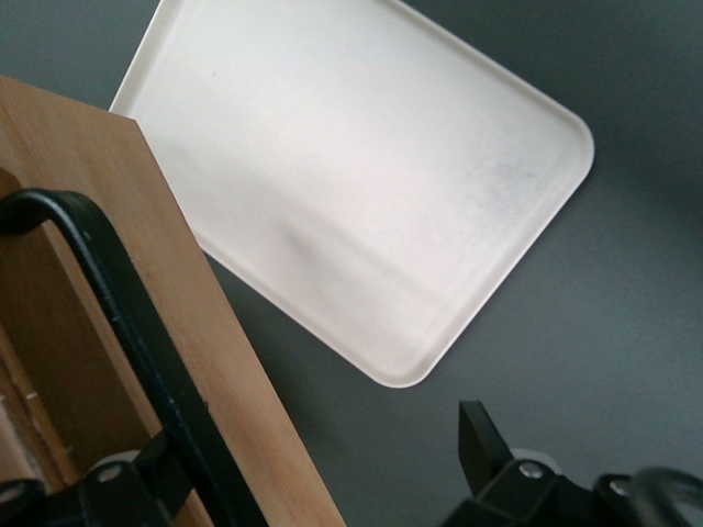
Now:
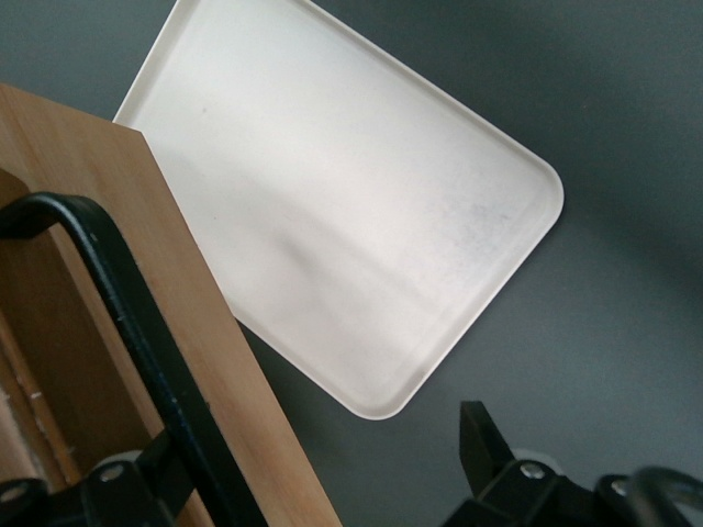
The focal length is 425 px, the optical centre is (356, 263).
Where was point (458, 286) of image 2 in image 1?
[483, 248]
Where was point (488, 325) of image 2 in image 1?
[514, 288]
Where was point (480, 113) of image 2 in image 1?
[504, 66]
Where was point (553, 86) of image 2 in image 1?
[582, 33]
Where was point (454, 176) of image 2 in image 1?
[477, 133]
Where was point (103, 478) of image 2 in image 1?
on the gripper
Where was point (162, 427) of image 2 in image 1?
moved
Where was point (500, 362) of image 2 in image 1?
[527, 326]
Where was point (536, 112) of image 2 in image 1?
[564, 62]
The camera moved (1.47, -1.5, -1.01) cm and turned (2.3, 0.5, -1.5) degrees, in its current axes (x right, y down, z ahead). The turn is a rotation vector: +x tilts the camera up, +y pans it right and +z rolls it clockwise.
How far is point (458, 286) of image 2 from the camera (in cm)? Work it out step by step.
Match in image 1: (483, 248)
Lens distortion: small
Without the rotation = (483, 248) rotated by (-2.3, -0.5, 1.5) degrees = (479, 268)
Shift in x = 479 - 458 = 21 px
Pixels from centre = 479 - 356 = 123 px
Depth = (focal length * move right - pixels from centre * move ahead) / shift = (425 * 1.47 - 123 * (-1.01)) / 21 = (624.75 - (-124.23)) / 21 = 748.98 / 21 = 35.7 cm
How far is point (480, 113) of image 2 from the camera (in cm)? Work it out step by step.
Match in image 1: (504, 66)
Lens distortion: small
Without the rotation = (504, 66) rotated by (-2.3, -0.5, 1.5) degrees = (502, 91)
Shift in x = 502 - 480 = 22 px
Pixels from centre = 502 - 356 = 146 px
Depth = (focal length * move right - pixels from centre * move ahead) / shift = (425 * 1.47 - 146 * (-1.01)) / 22 = (624.75 - (-147.46)) / 22 = 772.21 / 22 = 35.1 cm
